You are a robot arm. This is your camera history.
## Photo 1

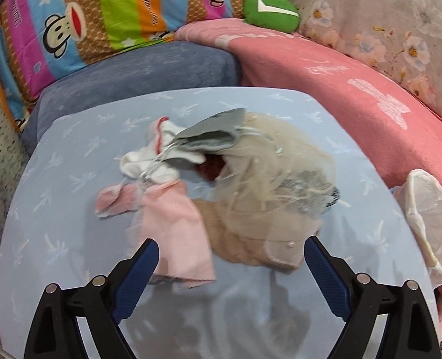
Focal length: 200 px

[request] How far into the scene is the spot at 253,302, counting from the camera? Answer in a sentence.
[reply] The depth is 15.3 cm.
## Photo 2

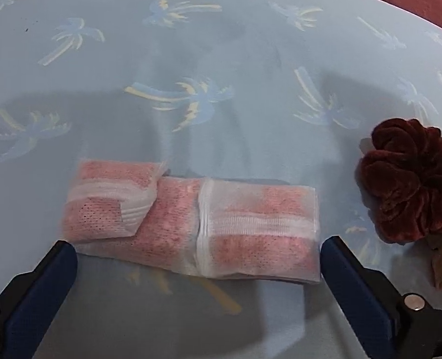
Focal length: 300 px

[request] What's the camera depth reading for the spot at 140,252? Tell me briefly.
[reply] 10.9 cm or so.
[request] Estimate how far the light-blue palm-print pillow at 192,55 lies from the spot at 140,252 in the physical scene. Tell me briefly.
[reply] roughly 12.1 cm
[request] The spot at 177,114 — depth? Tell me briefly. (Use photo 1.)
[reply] Around 32.3 cm.
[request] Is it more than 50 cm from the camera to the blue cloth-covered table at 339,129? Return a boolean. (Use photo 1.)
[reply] false
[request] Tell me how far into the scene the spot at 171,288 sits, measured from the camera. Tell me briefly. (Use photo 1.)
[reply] Somewhere near 15.9 cm.
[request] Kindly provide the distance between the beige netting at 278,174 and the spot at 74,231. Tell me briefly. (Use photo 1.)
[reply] Somewhere around 25.2 cm.
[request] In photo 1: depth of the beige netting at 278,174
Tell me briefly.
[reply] Looks like 20.2 cm.
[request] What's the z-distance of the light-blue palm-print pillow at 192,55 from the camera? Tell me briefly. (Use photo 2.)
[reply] Around 17.1 cm.
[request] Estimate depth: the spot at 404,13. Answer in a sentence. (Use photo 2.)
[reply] The spot at 404,13 sits about 26.5 cm away.
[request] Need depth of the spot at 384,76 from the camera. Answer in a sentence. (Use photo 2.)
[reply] I'd estimate 19.3 cm.
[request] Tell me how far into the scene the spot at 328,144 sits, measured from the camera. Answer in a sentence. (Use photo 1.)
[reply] The spot at 328,144 sits about 29.9 cm away.
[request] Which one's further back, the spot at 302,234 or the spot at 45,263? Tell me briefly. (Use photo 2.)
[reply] Farther: the spot at 302,234
